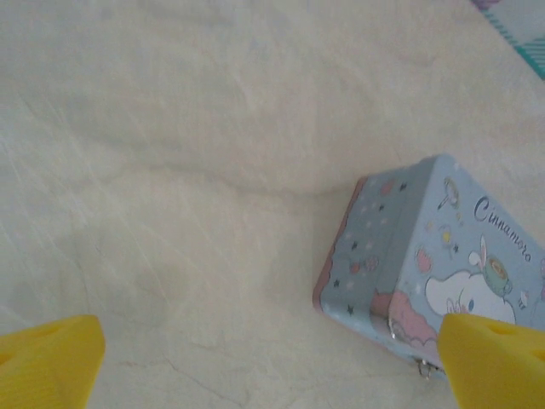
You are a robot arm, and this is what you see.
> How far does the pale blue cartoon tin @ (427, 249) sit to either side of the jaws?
9.8 centimetres to the right
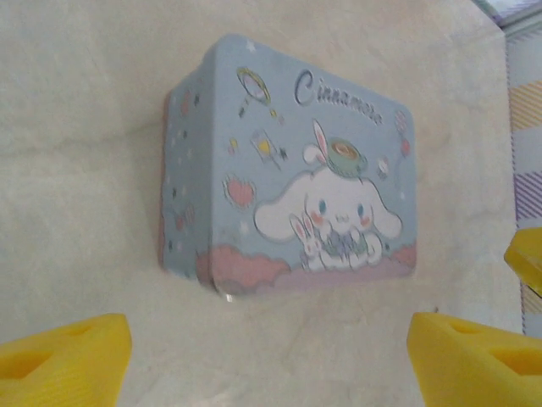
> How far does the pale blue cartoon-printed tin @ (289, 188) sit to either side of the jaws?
1.2 centimetres to the right
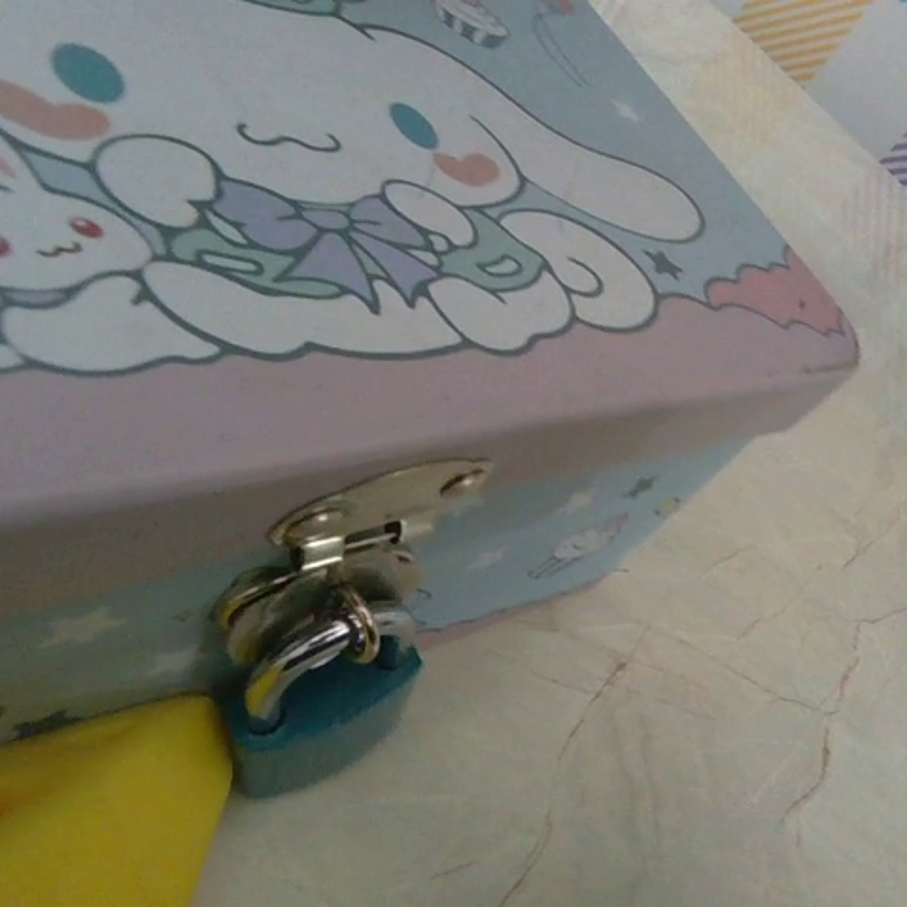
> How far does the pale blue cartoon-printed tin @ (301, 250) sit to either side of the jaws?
2.6 centimetres to the left
